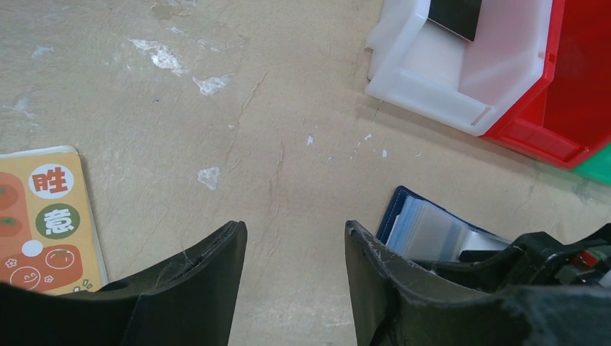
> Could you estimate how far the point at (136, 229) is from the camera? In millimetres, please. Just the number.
213
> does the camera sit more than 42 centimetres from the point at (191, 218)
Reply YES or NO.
NO
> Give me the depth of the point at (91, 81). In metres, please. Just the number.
0.209
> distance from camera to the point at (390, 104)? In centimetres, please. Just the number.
28.4
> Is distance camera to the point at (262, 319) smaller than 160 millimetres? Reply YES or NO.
NO
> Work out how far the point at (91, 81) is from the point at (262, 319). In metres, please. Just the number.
0.210
